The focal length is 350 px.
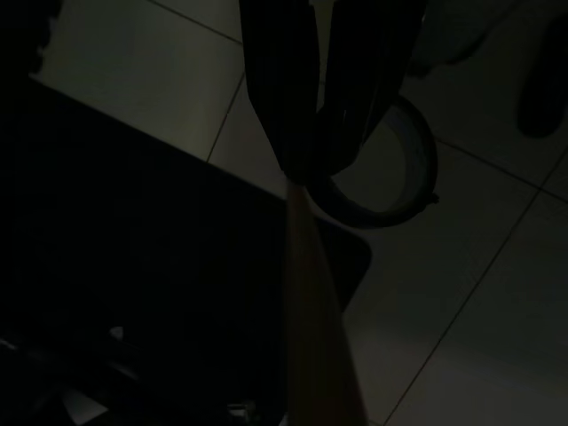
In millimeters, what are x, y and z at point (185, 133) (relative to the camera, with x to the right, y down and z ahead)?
(-204, -176, 723)

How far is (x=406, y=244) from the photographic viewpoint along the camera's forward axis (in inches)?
27.84

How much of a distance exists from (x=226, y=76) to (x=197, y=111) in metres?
0.091

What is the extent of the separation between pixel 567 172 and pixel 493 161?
131 millimetres

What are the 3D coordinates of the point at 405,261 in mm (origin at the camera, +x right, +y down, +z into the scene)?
(246, 87, 715)

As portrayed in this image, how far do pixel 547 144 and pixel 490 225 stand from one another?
6.83 inches

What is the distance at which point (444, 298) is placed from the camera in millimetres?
722

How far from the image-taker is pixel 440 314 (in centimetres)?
73.2

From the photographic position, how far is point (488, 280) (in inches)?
27.59

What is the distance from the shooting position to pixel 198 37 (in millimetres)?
668

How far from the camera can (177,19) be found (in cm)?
66.5

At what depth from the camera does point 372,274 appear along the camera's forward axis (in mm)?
731

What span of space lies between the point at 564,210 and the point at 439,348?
1.190 ft

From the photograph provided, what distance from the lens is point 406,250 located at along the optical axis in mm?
710

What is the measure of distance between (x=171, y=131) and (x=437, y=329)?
0.696m

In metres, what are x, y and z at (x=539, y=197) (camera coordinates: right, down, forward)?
(0.477, -0.040, 0.651)

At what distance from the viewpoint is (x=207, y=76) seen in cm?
68.5

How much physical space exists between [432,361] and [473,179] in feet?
1.307
